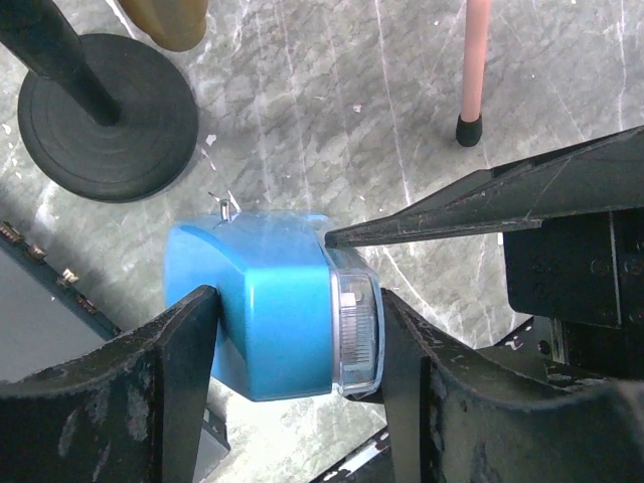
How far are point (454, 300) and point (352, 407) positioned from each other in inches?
4.61

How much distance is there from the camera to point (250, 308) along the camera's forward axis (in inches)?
4.83

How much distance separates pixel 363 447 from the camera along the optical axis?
0.336m

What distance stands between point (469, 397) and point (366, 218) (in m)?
0.277

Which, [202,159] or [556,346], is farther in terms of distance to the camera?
[202,159]

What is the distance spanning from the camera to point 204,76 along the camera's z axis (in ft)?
1.001

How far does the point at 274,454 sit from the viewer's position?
1.048 ft

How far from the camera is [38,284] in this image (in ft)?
0.796

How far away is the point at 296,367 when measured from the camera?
124mm

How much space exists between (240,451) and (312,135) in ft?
0.780

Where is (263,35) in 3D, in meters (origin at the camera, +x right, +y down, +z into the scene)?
(-0.043, -0.149, 0.315)

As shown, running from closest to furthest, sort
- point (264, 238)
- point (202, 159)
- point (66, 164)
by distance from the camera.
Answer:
point (264, 238), point (66, 164), point (202, 159)

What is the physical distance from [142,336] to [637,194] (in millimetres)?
126

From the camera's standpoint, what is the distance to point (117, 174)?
27.7 centimetres

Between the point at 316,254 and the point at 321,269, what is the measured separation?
1.2 centimetres

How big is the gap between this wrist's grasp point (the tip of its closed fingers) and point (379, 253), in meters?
0.195

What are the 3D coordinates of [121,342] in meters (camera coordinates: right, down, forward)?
(-0.044, 0.022, 0.094)

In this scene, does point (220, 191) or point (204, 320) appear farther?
point (220, 191)

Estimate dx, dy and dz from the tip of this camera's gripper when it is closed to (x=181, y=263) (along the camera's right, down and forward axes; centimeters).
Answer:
(-4.6, -1.0, 1.8)

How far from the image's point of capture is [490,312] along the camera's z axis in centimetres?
36.1

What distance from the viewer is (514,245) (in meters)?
0.177

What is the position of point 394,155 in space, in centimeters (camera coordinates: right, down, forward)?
(5.7, -6.7, 33.9)

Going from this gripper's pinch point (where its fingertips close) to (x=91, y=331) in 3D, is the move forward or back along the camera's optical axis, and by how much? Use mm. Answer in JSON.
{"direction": "forward", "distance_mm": 100}

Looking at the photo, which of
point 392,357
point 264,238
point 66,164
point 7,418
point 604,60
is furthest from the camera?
point 604,60

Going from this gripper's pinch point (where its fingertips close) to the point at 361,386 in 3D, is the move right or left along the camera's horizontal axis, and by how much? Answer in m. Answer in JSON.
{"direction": "right", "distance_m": 0.020}

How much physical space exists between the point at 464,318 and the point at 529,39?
0.791 feet

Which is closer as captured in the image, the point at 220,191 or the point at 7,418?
the point at 7,418
